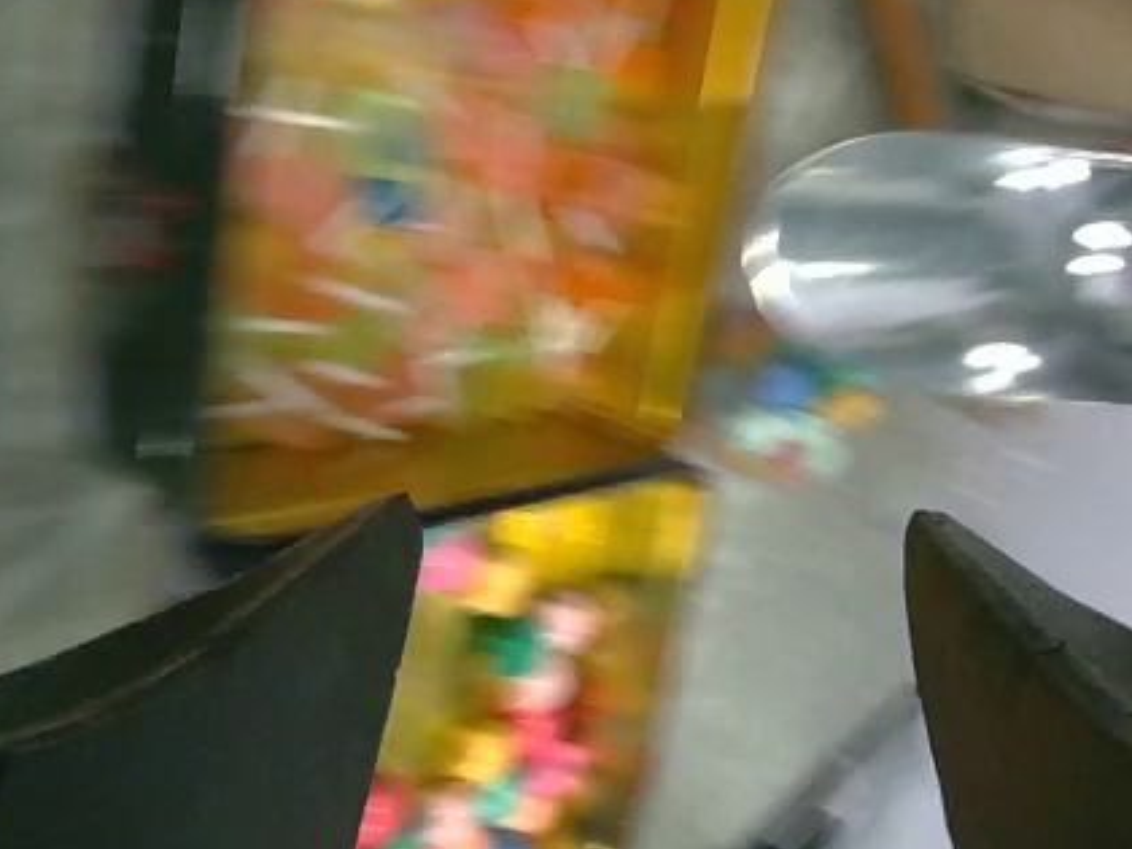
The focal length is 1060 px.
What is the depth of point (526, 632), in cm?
36.2
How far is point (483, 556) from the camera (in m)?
0.329
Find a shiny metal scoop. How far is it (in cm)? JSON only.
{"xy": [1001, 268], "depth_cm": 21.9}
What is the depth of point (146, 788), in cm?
7.8
